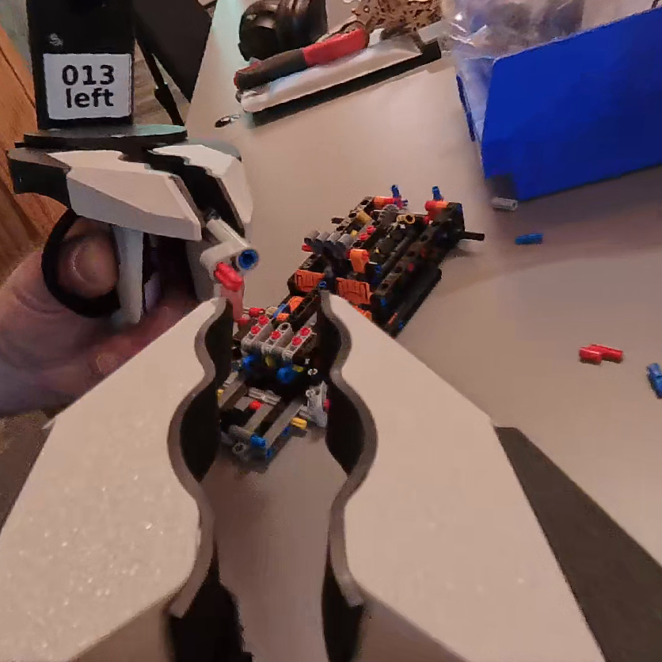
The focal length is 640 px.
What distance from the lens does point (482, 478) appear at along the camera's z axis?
3.41 inches

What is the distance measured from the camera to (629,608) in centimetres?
7.1

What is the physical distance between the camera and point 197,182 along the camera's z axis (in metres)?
0.22

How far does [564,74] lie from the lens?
0.39 m

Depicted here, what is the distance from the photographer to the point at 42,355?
1.002 feet

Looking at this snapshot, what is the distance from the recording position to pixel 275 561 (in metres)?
0.29

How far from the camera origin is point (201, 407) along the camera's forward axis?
99 millimetres

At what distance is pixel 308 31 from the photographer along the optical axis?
0.86 metres

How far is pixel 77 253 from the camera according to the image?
0.779 feet
